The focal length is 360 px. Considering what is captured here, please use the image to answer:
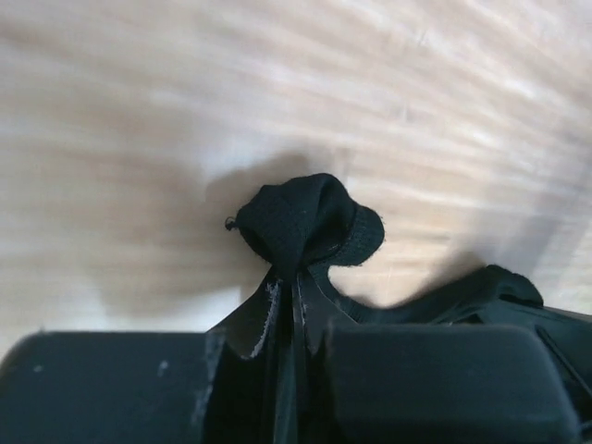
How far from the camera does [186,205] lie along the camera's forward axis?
0.405 ft

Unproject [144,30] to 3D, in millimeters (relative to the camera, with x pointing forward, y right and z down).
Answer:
(99, -42, -53)

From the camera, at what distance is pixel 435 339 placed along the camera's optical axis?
34 mm

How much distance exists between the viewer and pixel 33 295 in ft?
0.363

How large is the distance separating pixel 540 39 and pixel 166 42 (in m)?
0.179

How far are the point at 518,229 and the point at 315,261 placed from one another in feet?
0.552

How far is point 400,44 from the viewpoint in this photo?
0.460ft

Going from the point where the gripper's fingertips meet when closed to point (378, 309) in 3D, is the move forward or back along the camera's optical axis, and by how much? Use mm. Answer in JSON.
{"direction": "forward", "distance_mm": 46}

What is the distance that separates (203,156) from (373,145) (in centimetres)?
7.2

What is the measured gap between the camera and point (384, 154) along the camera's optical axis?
0.157 meters

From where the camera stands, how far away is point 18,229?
10.2cm

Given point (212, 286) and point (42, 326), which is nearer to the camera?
point (42, 326)

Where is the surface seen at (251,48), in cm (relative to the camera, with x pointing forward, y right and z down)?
(11.4, -1.4, -5.6)

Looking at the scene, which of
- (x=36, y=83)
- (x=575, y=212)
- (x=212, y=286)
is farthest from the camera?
(x=575, y=212)

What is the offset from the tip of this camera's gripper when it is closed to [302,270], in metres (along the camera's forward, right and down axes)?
(-0.020, 0.005, -0.002)

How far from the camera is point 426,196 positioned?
18.1cm

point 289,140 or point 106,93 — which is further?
point 289,140

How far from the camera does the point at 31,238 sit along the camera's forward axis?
105 millimetres

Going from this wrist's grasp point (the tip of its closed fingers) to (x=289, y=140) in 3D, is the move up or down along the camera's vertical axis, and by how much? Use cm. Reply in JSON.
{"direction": "up", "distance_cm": 4.9}

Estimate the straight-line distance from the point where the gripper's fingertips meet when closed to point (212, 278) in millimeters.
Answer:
31

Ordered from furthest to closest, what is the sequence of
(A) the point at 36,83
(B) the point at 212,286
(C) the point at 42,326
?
(B) the point at 212,286
(C) the point at 42,326
(A) the point at 36,83

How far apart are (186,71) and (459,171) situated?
0.141m

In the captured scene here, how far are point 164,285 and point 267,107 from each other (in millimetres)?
73

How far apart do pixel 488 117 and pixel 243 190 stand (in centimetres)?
13.2

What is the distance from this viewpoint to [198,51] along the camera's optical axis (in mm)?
107

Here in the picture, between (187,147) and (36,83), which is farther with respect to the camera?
(187,147)

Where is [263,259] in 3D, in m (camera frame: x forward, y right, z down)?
(0.140, -0.013, 0.014)
